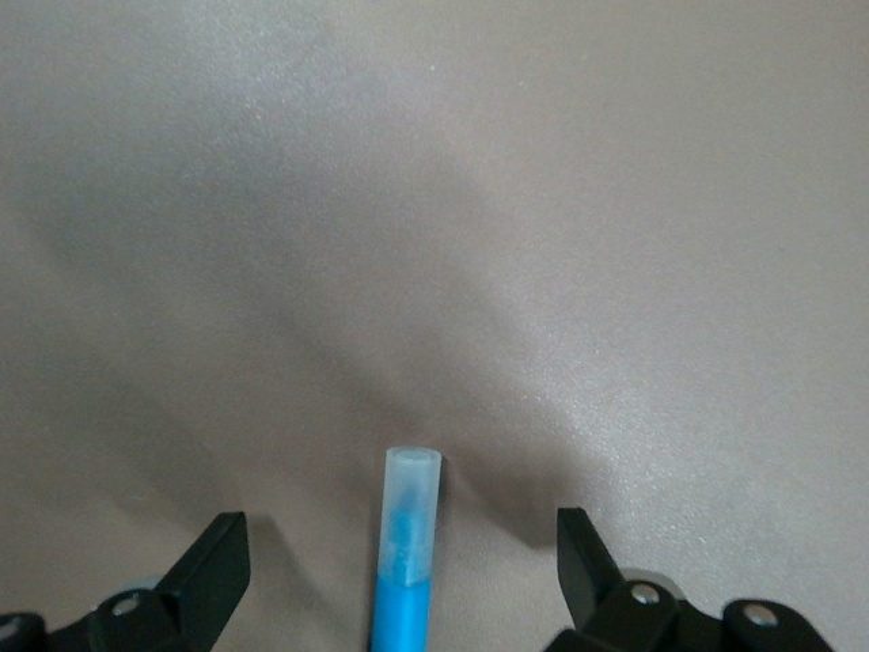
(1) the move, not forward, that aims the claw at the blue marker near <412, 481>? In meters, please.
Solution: right by 0.004 and up by 0.020
